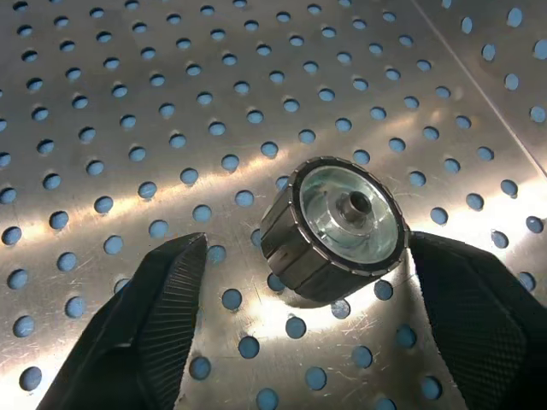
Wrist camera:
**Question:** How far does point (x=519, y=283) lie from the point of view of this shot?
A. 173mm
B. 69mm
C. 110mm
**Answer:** B.

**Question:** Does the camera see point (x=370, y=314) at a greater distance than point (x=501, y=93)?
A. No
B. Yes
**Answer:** A.

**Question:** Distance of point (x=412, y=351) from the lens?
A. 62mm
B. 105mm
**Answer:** B.

